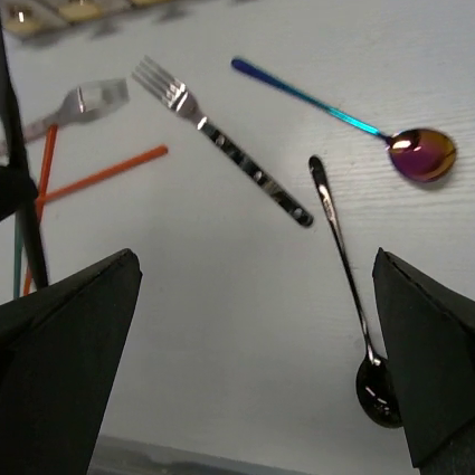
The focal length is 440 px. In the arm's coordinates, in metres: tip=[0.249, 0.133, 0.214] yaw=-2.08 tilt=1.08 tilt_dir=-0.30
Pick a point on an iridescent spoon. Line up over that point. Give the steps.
Iridescent spoon: at (421, 153)
Where the gripper would land: (360, 273)
Gap right in the picture ≈ 0.049 m
Gap up in the picture ≈ 0.080 m
Picture right, in the arm's axes = (cos(yaw), sin(yaw)) = (cos(-2.08), sin(-2.08)) = (-0.487, -0.873)
Picture up, in the arm's axes = (-sin(yaw), cos(yaw)) = (0.873, -0.487)
Move = gap right × picture right + gap up × picture up = 0.049 × (-0.487, -0.873) + 0.080 × (0.873, -0.487) = (0.046, -0.082) m
New position = tip + move = (0.249, 0.133) + (0.046, -0.082) = (0.295, 0.051) m
Length of the move = √(0.046² + (-0.082)²) = 0.094 m
Already lined up (within 0.02 m)? 0.094 ≥ 0.02, so no
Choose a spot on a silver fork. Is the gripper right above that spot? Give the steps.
Silver fork: at (168, 89)
Where the gripper would land: (360, 273)
Gap right in the picture ≈ -0.173 m
Gap up in the picture ≈ 0.168 m
Picture right, in the arm's axes = (cos(yaw), sin(yaw)) = (cos(-2.08), sin(-2.08)) = (-0.487, -0.873)
Picture up, in the arm's axes = (-sin(yaw), cos(yaw)) = (0.873, -0.487)
Move = gap right × picture right + gap up × picture up = -0.173 × (-0.487, -0.873) + 0.168 × (0.873, -0.487) = (0.231, 0.069) m
New position = tip + move = (0.249, 0.133) + (0.231, 0.069) = (0.480, 0.202) m
Length of the move = √(0.231² + 0.069²) = 0.241 m
Lined up (within 0.02 m)? 0.241 ≥ 0.02, so no
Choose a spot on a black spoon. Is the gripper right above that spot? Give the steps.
Black spoon: at (374, 388)
Where the gripper would land: (360, 273)
Gap right in the picture ≈ 0.010 m
Gap up in the picture ≈ -0.081 m
Picture right, in the arm's axes = (cos(yaw), sin(yaw)) = (cos(-2.08), sin(-2.08)) = (-0.487, -0.873)
Picture up, in the arm's axes = (-sin(yaw), cos(yaw)) = (0.873, -0.487)
Move = gap right × picture right + gap up × picture up = 0.010 × (-0.487, -0.873) + (-0.081) × (0.873, -0.487) = (-0.076, 0.031) m
New position = tip + move = (0.249, 0.133) + (-0.076, 0.031) = (0.173, 0.164) m
Length of the move = √((-0.076)² + 0.031²) = 0.082 m
Lined up (within 0.02 m)? 0.082 ≥ 0.02, so no
